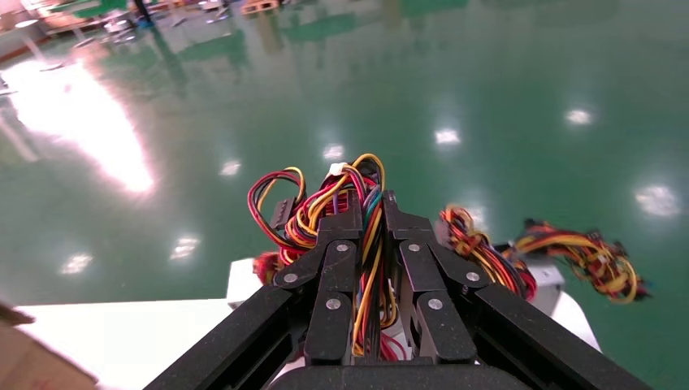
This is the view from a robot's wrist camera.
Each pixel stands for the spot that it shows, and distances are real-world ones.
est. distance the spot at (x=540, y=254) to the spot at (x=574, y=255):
0.040 meters
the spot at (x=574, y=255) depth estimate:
0.396 meters
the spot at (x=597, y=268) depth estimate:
0.385 meters
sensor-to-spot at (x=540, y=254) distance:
0.392 meters
